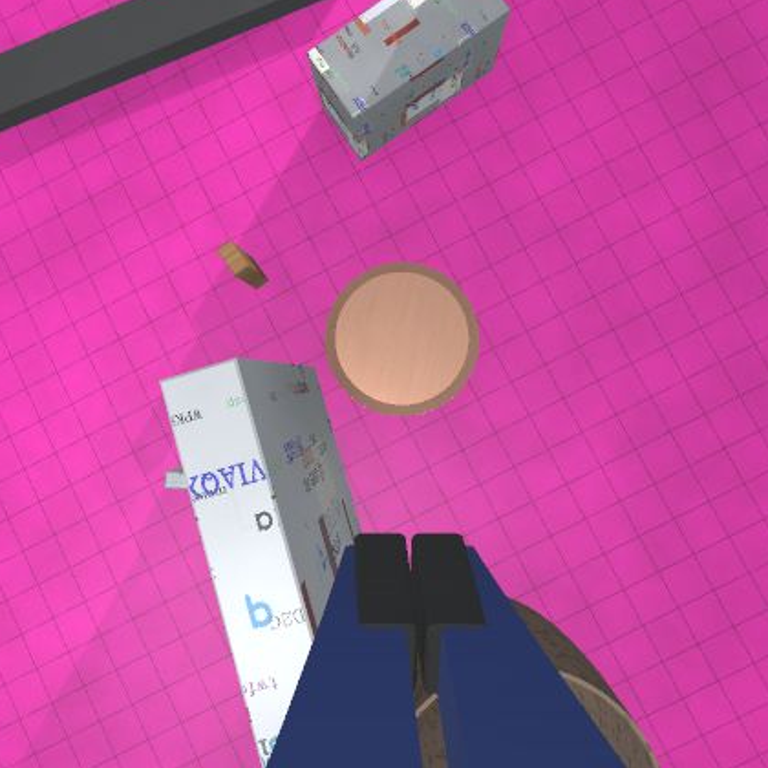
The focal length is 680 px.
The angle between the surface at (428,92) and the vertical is 0°.
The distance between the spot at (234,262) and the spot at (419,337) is 13 cm.
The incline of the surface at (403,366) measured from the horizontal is 0°.
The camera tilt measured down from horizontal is 88°.
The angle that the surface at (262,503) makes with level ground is 1°.
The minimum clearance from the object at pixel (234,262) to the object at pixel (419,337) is 6 cm.
